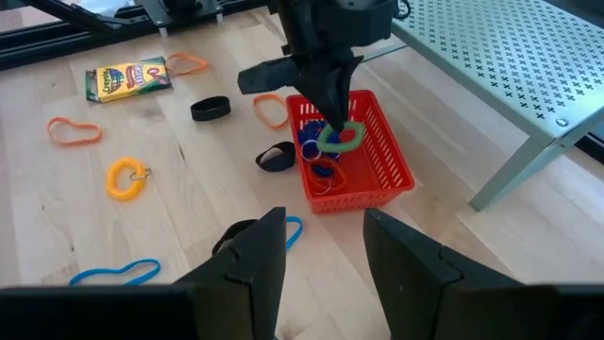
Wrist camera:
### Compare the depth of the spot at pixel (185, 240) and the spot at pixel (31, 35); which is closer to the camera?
The spot at pixel (185, 240).

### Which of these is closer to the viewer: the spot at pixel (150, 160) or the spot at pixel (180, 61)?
The spot at pixel (150, 160).

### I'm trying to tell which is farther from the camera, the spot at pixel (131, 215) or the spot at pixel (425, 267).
The spot at pixel (131, 215).

